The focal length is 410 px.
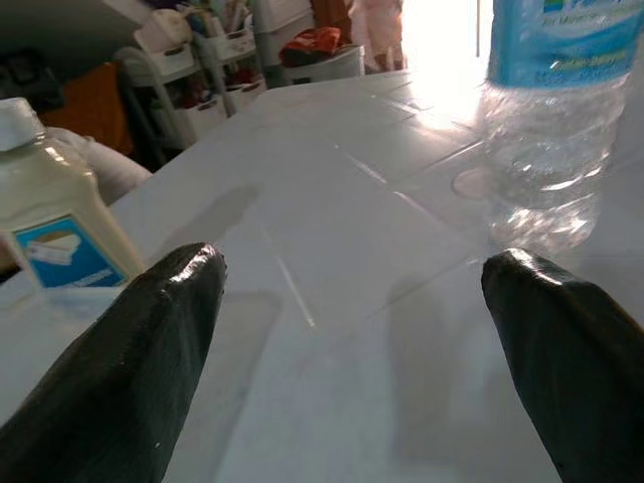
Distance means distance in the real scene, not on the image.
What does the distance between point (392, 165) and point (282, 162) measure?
0.124 metres

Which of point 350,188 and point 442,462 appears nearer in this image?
point 442,462

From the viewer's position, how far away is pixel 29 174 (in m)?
0.210

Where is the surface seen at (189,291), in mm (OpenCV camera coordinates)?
(-26, 10, 80)

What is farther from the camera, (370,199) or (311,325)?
(370,199)

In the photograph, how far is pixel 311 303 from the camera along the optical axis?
241 millimetres

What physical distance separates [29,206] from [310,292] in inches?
6.30

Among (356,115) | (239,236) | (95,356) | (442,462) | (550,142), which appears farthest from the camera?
(356,115)

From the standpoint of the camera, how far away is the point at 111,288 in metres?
0.251

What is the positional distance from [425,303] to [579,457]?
0.154m

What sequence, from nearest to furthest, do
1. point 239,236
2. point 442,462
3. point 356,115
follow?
1. point 442,462
2. point 239,236
3. point 356,115

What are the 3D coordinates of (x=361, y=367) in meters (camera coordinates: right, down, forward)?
(0.020, 0.061, 0.196)

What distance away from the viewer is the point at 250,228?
1.078 ft

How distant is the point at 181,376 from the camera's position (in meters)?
0.075

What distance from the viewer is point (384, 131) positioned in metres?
0.448

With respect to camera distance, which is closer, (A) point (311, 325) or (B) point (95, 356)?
(B) point (95, 356)

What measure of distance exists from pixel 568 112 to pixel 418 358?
0.439 feet

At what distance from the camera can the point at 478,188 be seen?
1.003ft

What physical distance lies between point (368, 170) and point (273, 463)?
26.5 cm

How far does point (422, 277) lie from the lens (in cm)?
23.8

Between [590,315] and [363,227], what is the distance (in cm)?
22.9

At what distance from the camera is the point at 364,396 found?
7.18 inches

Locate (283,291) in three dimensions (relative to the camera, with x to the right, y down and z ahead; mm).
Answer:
(-23, 32, 255)
